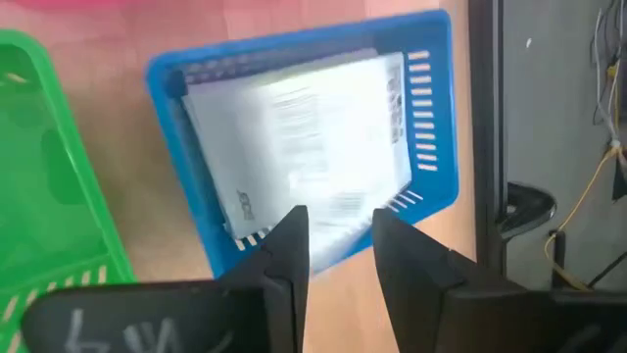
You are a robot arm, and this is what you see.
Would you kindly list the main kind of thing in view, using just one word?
Bins
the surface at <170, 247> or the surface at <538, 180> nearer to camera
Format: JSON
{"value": "surface at <170, 247>"}
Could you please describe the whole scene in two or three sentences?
A black two-fingered gripper is seen from above, over a light wooden surface. A blue bin holding white, flat packages sits in front of it, with a green bin to the left and part of something pink at the top edge. On the right, beyond a dark edge, there is a grey area with some cables.
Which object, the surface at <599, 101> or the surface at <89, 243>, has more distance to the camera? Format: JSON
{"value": "surface at <599, 101>"}
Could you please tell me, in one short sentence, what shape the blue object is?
It is roughly rectangular with rounded corners.
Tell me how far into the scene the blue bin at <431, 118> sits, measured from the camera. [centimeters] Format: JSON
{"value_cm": 19.8}
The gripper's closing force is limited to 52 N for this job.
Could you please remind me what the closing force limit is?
52 N
